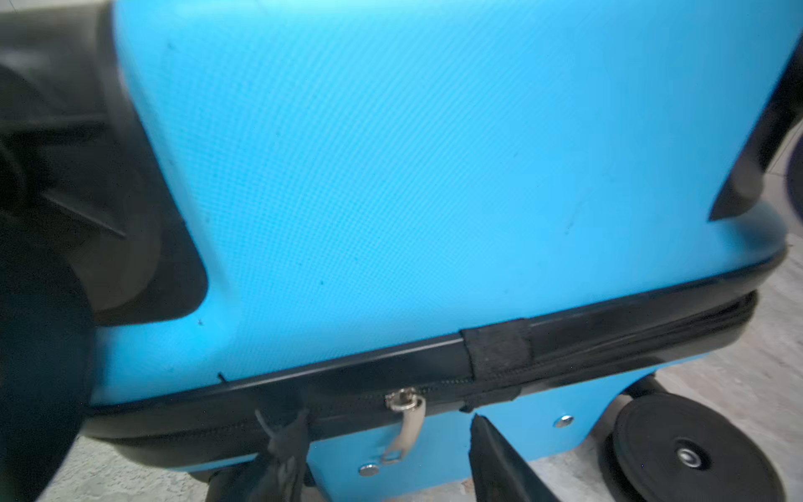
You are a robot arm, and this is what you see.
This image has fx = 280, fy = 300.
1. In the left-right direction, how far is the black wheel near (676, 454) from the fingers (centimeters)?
Right 14.7 centimeters
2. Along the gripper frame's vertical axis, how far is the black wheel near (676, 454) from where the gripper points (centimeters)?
Down 5.5 centimeters
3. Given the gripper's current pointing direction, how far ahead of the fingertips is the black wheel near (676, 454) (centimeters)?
2.4 centimeters
